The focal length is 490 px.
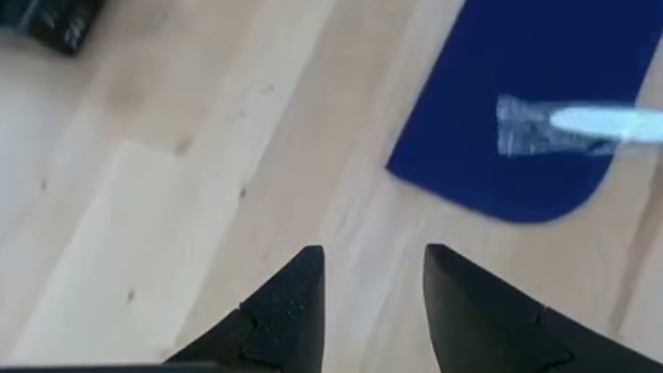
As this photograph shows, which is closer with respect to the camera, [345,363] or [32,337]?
[345,363]

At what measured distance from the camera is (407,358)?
22.6 centimetres

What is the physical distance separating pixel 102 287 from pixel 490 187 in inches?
8.52

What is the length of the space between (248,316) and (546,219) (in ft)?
0.625

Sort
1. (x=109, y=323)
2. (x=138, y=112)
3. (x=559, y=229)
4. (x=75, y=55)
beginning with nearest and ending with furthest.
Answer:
(x=559, y=229) < (x=109, y=323) < (x=138, y=112) < (x=75, y=55)

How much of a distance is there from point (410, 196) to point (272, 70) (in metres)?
0.112

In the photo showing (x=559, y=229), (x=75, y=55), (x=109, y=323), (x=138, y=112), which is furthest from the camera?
(x=75, y=55)

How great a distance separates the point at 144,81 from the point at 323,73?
118 millimetres

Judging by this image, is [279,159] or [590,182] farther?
[279,159]

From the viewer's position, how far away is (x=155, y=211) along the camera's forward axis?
28.0cm

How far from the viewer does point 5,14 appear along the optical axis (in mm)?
355

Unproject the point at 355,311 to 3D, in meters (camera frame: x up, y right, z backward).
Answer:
(-0.060, 0.012, -0.238)

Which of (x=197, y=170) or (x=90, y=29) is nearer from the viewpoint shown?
(x=197, y=170)

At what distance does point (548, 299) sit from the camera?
0.219 metres

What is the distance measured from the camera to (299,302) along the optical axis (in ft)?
0.252

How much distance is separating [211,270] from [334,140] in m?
0.096

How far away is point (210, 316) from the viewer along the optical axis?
0.836 feet

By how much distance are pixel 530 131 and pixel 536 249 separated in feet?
0.189

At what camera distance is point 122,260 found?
0.908 feet

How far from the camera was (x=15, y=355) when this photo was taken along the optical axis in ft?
0.906

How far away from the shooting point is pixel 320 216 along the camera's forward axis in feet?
0.838

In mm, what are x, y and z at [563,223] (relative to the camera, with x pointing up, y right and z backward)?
(-17, 106, -226)

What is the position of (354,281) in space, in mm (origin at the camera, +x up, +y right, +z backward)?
(-46, 11, -242)
